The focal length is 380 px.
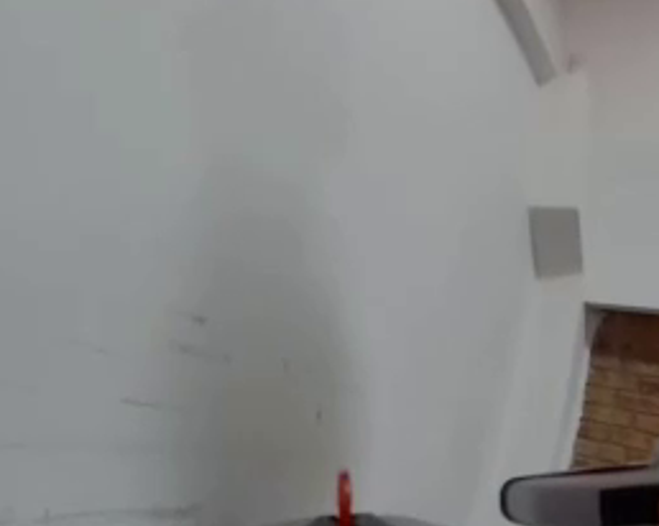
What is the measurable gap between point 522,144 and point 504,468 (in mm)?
945

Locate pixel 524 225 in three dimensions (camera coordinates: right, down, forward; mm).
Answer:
(561, -120, 1058)

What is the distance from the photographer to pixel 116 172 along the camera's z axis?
0.311 meters

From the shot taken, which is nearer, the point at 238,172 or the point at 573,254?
the point at 238,172

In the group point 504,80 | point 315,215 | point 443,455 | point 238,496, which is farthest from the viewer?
point 504,80

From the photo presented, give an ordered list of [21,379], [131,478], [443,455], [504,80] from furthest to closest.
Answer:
[504,80]
[443,455]
[131,478]
[21,379]

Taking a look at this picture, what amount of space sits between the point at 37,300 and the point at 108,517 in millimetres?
207

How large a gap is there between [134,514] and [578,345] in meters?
1.176

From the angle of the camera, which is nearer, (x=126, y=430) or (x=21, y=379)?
(x=21, y=379)

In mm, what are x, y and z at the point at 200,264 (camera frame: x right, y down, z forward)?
(-126, -1, 370)

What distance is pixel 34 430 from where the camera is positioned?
0.246m

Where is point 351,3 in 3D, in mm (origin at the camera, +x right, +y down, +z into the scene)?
(31, -381, 528)

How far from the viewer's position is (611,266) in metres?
1.011

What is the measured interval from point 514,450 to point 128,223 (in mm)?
1112

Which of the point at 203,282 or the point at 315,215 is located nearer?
the point at 203,282

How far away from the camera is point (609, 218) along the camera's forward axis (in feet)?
3.470

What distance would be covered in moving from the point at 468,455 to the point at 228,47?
91.7 cm

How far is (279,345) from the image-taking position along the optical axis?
1.429ft

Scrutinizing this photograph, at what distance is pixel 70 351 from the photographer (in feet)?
0.903

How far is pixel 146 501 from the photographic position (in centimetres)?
30.5

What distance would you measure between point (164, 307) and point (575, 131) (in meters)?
1.233

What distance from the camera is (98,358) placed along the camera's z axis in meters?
0.292

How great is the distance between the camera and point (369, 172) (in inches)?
21.82
